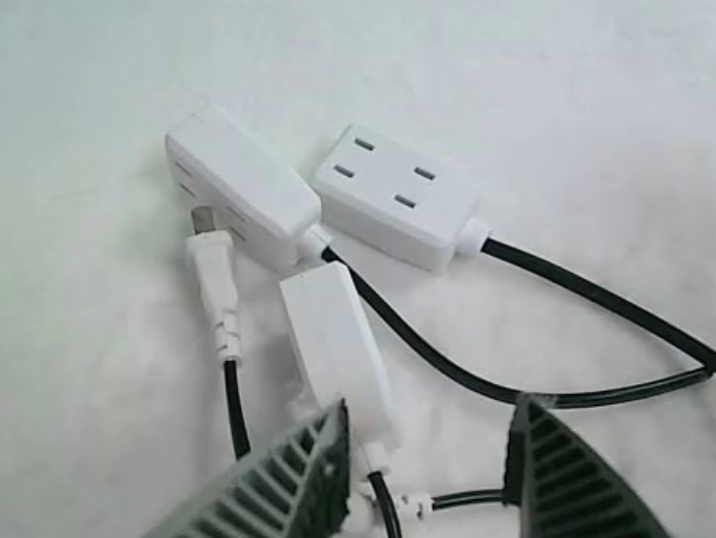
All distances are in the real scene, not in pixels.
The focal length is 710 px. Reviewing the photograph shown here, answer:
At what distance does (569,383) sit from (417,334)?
4.1 cm

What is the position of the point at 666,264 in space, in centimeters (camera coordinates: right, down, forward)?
(8.6, -0.1, 19.7)

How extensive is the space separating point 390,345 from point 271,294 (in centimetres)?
3.7

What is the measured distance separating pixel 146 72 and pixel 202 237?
7.8 centimetres

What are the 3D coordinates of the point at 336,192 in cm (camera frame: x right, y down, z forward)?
(-0.6, -2.1, 19.4)

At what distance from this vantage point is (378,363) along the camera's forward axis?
15.8cm

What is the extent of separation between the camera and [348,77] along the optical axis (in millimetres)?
232

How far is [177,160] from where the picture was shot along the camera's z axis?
7.82 inches

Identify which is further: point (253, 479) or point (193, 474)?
point (193, 474)

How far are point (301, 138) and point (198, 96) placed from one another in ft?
0.124

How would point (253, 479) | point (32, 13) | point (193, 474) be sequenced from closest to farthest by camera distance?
point (253, 479), point (193, 474), point (32, 13)

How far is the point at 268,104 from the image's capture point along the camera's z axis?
0.229 metres

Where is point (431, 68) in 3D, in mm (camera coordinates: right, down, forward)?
(24, -65, 232)

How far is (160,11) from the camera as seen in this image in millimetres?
247

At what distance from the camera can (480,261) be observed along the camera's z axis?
0.652 feet

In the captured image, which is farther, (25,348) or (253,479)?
(25,348)

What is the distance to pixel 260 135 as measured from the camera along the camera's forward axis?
224 mm

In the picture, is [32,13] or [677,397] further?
[32,13]

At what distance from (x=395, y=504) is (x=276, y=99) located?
131 millimetres

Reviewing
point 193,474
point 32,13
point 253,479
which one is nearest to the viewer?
point 253,479

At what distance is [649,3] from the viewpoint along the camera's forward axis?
0.239 meters

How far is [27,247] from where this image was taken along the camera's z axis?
0.210m

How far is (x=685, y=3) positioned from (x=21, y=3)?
0.226m
